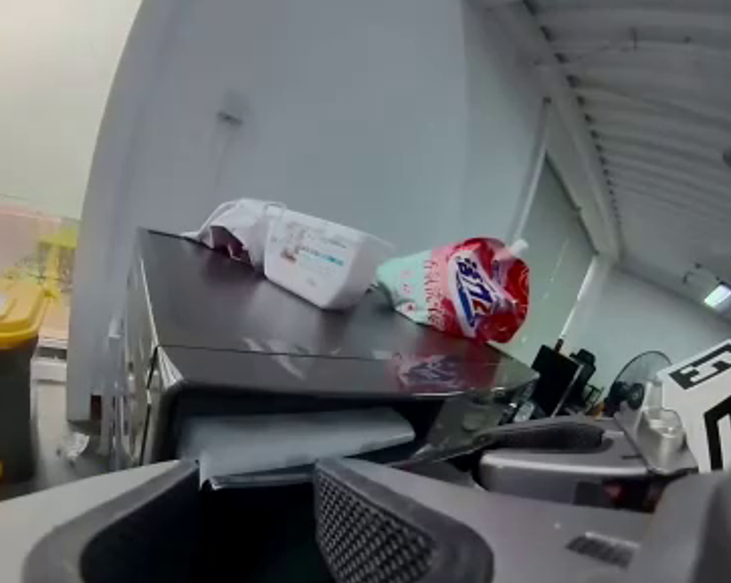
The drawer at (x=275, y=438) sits 143 mm from the camera.
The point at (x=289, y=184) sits 1020 mm from the camera.
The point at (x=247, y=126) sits 863 mm from the camera.
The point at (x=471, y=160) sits 1652 mm from the camera.
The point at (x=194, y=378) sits 119 mm from the camera.
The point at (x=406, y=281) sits 535 mm from the camera.
